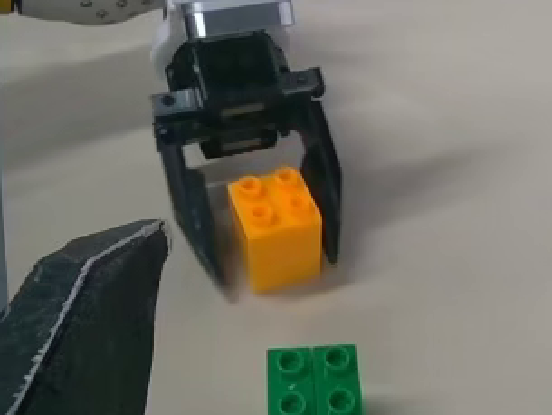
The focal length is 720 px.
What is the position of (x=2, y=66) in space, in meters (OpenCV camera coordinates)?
(-0.153, -0.080, 0.414)

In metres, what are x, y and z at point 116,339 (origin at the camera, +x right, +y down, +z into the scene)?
(-0.017, 0.014, 0.081)

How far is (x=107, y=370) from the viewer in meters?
0.079

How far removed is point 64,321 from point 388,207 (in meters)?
0.273

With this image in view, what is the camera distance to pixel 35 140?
0.374 meters

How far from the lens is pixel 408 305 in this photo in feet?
0.972

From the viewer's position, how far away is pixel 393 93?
1.276ft

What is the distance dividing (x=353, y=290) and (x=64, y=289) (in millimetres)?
235

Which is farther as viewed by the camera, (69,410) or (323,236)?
(323,236)

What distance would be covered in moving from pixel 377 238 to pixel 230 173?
8.1 centimetres

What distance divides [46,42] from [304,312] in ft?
0.788

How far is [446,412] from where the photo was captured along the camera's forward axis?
0.263 metres

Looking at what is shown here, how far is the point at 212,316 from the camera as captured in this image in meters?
0.297

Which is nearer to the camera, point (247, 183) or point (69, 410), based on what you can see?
point (69, 410)

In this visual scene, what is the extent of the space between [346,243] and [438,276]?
0.043m

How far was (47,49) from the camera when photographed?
0.423 metres

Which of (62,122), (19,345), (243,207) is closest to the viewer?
(19,345)

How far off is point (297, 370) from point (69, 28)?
28.6 cm

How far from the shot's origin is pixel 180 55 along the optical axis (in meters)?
0.309

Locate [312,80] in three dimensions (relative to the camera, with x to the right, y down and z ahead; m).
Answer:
(0.016, -0.054, 0.303)

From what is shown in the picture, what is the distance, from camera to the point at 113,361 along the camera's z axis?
0.264ft

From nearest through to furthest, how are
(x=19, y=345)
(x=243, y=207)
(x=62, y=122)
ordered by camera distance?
(x=19, y=345), (x=243, y=207), (x=62, y=122)
